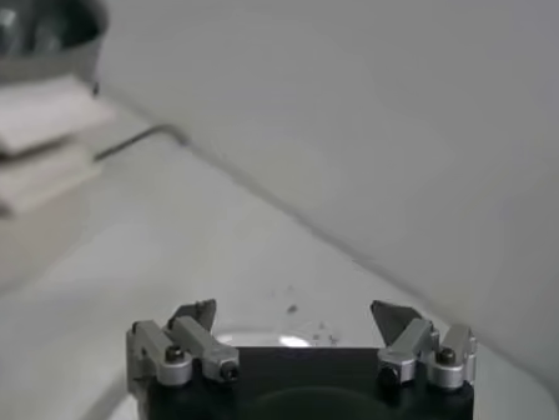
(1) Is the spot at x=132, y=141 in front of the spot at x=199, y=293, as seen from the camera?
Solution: no
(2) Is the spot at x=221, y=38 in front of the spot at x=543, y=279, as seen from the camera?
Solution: no
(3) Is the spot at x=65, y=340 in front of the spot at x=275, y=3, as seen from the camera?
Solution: yes
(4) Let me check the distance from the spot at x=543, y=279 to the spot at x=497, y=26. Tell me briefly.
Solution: Around 11.1 inches.
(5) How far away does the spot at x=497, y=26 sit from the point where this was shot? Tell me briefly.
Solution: The spot at x=497, y=26 sits about 16.1 inches away.
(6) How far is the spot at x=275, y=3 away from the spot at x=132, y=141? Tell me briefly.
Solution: Just about 9.9 inches.
